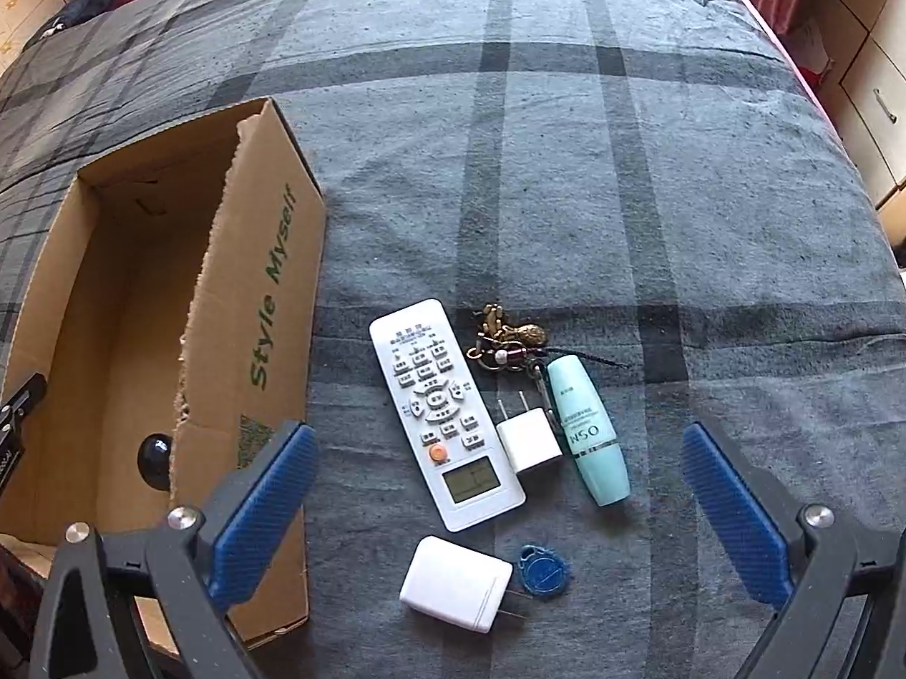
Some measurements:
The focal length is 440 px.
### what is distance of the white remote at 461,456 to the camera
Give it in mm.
229 millimeters.

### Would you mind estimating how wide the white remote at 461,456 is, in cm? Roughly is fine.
5 centimeters.

